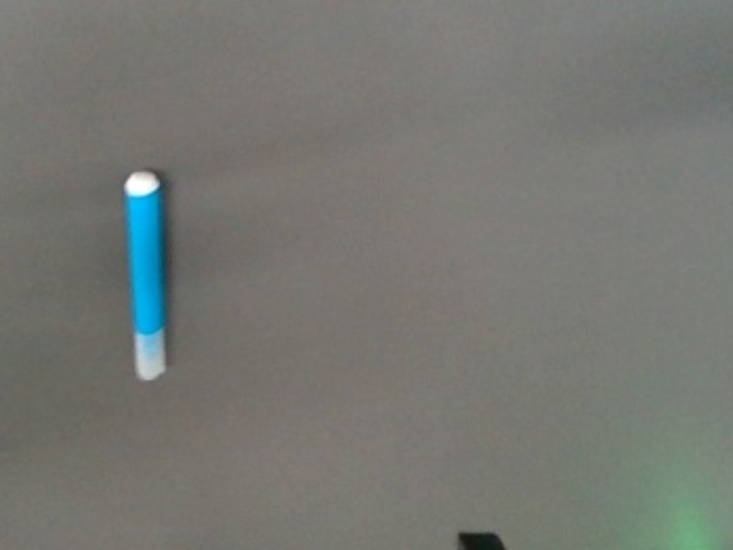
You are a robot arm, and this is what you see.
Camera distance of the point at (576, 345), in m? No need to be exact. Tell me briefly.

0.45 m from the camera.

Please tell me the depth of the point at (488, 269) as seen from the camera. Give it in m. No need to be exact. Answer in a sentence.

I'd say 0.41 m.

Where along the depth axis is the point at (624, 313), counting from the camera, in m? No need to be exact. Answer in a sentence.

The point at (624, 313) sits about 0.43 m away.

